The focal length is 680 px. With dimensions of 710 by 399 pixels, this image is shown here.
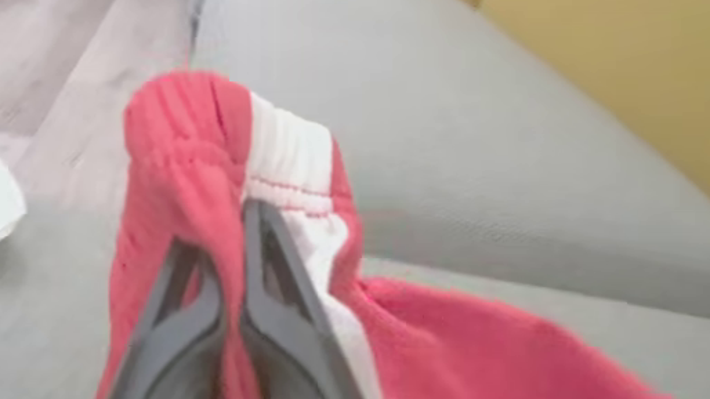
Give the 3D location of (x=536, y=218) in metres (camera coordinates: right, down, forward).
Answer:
(0.152, 0.016, 0.614)

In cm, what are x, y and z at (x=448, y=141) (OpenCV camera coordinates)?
(8.6, -5.5, 66.2)

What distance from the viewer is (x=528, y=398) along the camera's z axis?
22.6 cm

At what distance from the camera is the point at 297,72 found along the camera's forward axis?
0.728 m

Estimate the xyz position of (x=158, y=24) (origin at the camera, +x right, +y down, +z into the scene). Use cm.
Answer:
(-56.4, -50.9, 187.5)

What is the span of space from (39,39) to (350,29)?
0.970m

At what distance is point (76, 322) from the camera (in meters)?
0.271

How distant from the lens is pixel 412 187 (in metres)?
0.587

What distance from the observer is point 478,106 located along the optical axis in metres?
0.757

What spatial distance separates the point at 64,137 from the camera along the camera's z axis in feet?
3.767

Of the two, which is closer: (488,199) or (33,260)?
(33,260)

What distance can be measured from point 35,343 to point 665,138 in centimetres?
90.0

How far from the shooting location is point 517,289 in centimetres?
45.1

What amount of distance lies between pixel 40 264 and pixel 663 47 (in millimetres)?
942

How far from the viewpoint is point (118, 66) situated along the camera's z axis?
150.8cm

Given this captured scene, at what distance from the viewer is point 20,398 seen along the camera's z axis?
8.95 inches

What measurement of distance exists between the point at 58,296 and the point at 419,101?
0.503 metres

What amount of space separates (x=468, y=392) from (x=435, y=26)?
0.917 m
